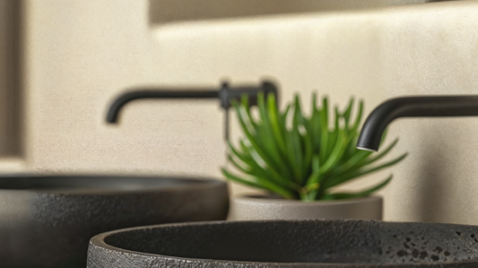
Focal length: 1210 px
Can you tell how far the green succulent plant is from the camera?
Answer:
Around 1.2m.
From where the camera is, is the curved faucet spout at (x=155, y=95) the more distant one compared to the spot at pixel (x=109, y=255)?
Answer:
Yes.
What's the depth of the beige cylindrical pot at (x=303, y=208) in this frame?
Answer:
Around 1.2m.
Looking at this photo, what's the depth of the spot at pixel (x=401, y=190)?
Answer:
Around 1.3m.
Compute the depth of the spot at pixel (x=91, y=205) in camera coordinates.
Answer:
Around 1.2m.
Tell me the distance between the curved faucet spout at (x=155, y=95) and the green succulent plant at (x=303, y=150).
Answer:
Around 0.3m.
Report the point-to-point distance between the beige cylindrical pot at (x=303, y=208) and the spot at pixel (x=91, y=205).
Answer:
Around 0.2m.
